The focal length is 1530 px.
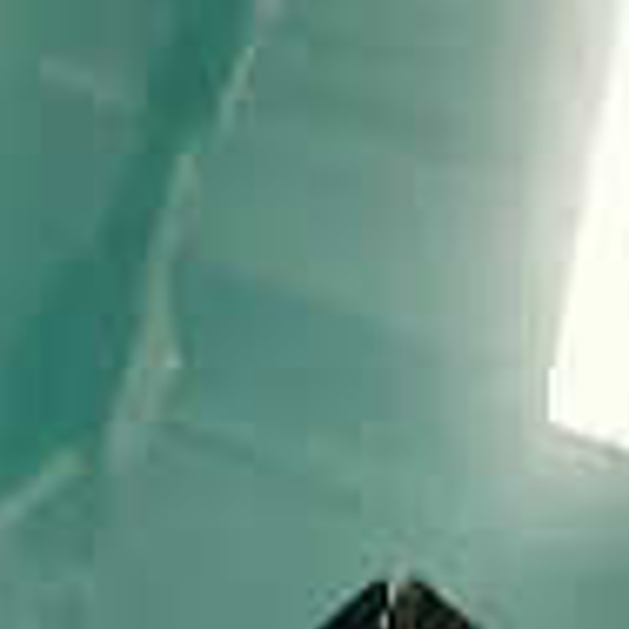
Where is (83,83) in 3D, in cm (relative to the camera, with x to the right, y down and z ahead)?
(-6.5, -6.5, 43.6)

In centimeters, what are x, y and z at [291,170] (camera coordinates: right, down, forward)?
(-0.6, -3.8, 40.8)

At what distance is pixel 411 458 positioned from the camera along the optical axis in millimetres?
411

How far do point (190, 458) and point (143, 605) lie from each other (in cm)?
5.7

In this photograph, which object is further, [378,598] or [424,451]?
[424,451]

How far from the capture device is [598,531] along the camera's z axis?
15.24 inches

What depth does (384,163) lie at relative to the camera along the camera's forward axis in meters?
0.393

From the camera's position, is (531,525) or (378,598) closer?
(378,598)

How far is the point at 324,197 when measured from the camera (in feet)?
1.328

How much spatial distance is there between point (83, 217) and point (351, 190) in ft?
0.297

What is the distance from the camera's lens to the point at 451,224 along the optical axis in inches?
15.26

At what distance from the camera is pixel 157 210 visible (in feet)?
1.422

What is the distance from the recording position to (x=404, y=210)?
393 mm

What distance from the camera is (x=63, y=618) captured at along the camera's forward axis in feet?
1.625

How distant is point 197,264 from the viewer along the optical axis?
431 millimetres

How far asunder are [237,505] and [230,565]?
0.020m

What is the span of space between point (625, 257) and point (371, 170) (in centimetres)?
7.0

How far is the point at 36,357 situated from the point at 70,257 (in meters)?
0.037

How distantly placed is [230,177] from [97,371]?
0.265 ft

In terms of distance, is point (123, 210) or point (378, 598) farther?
point (123, 210)

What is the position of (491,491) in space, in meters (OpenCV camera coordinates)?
(0.047, 0.047, 0.401)
